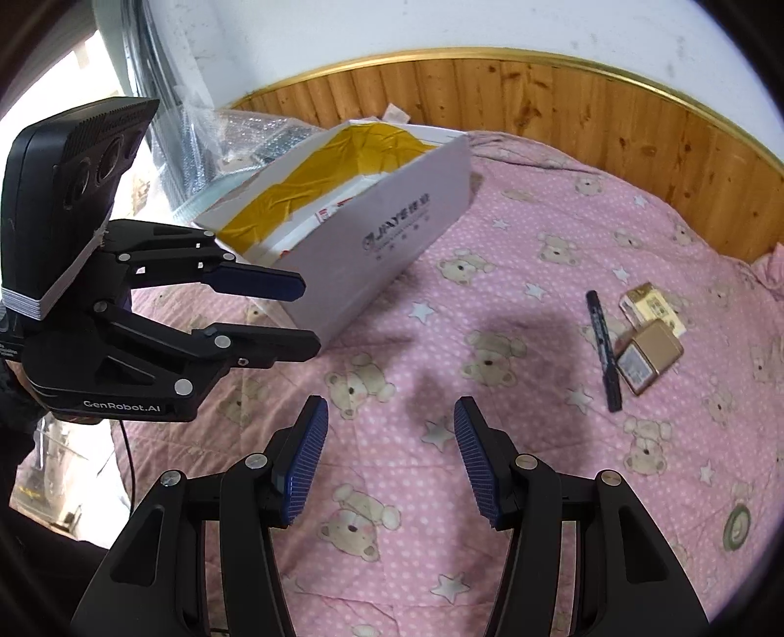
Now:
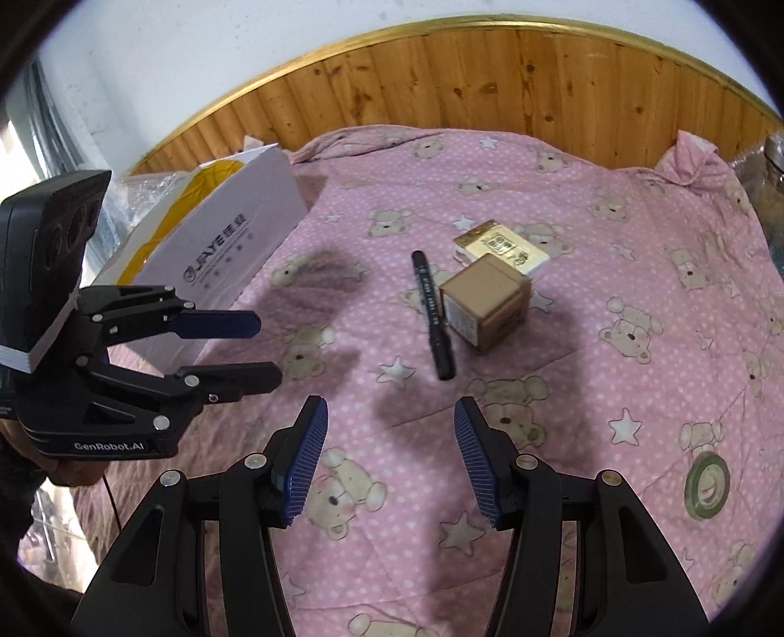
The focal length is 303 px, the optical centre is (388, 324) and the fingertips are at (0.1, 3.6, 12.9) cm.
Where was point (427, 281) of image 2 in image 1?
[604, 323]
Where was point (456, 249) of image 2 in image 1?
[625, 300]
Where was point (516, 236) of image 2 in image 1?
[666, 304]
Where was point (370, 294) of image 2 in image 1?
[553, 319]
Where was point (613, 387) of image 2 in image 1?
[705, 441]
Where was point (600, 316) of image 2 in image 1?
[704, 386]
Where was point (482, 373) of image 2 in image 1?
[635, 412]
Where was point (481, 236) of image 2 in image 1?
[645, 297]
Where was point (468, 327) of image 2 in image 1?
[640, 374]
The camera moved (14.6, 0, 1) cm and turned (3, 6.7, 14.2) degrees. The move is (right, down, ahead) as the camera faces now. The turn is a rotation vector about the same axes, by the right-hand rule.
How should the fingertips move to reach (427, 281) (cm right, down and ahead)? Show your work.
Match in image 1: (604, 323)
Lens distortion: too large to triangulate
Estimated depth ≈ 26.3 cm
Right of the camera = (x − centre x) × depth ÷ focal length = (427 − 388) × 26.3 ÷ 303 = 3.4 cm
Down from the camera = (y − centre y) × depth ÷ focal length = (281 − 324) × 26.3 ÷ 303 = -3.7 cm
Offset = (right, down, depth) − fingertips = (3.4, -3.7, 26.3) − (0.1, 3.6, 12.9) = (3.3, -7.3, 13.4) cm
Would closing now pinch that exact spot? no
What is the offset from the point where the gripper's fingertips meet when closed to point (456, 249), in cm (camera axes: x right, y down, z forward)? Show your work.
Match in image 1: (625, 300)
Lens distortion: too large to triangulate
Estimated depth ≈ 26.8 cm
Right of the camera ≈ 6.3 cm
Down from the camera ≈ -7.0 cm
Offset = (right, down, depth) − fingertips = (6.3, -7.0, 26.8) − (0.1, 3.6, 12.9) = (6.2, -10.6, 13.9) cm
Would closing now pinch that exact spot? no
